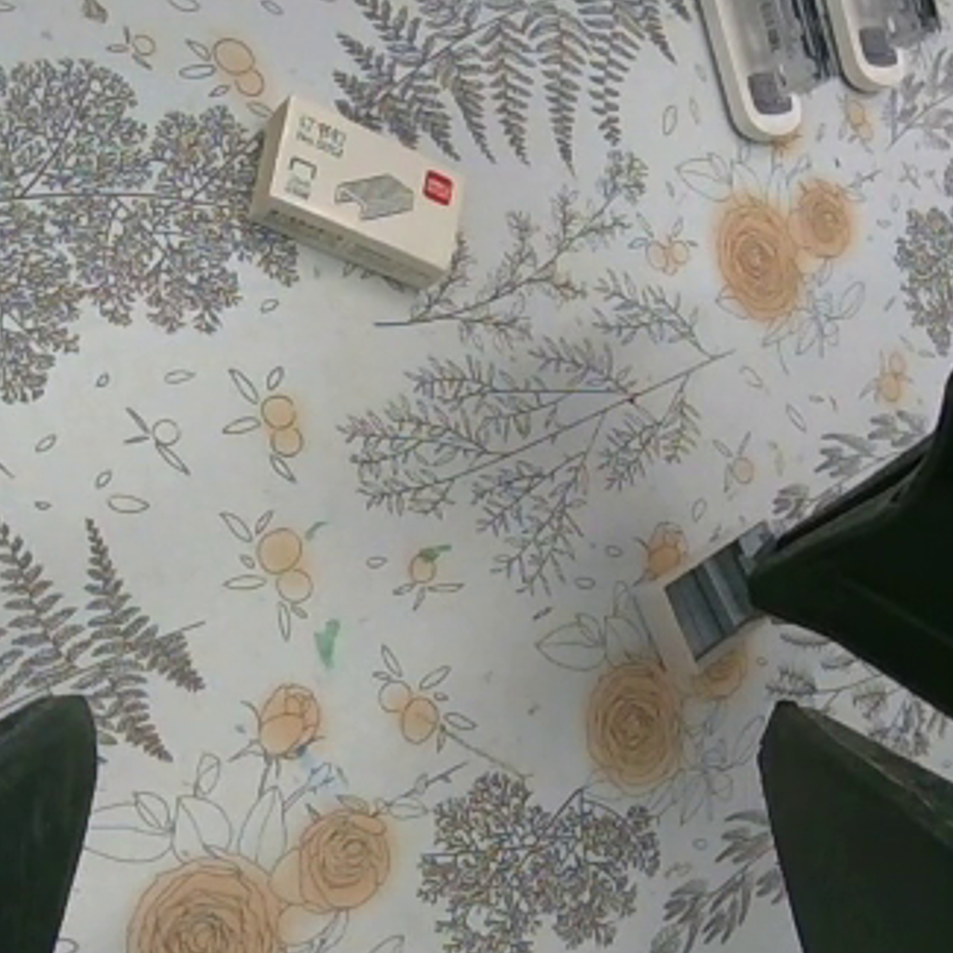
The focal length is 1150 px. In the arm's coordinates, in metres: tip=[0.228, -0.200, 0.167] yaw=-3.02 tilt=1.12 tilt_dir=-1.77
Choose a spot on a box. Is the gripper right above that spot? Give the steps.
Box: pixel (359, 192)
Going straight down, the gripper lands at: (96, 743)
Gap right in the image ≈ 0.055 m
Gap up in the image ≈ 0.144 m
Image right, in the arm's axes = (cos(yaw), sin(yaw)) = (cos(-3.02), sin(-3.02)) = (-0.993, -0.121)
Image up, in the arm's axes = (-sin(yaw), cos(yaw)) = (0.121, -0.993)
Move = gap right × image right + gap up × image up = 0.055 × (-0.993, -0.121) + 0.144 × (0.121, -0.993) = (-0.037, -0.150) m
Goal = tip + move = (0.228, -0.200) + (-0.037, -0.150) = (0.191, -0.350) m
Distance to move = √((-0.037)² + (-0.150)²) = 0.154 m
Lined up (within 0.02 m)? 0.154 ≥ 0.02, so no
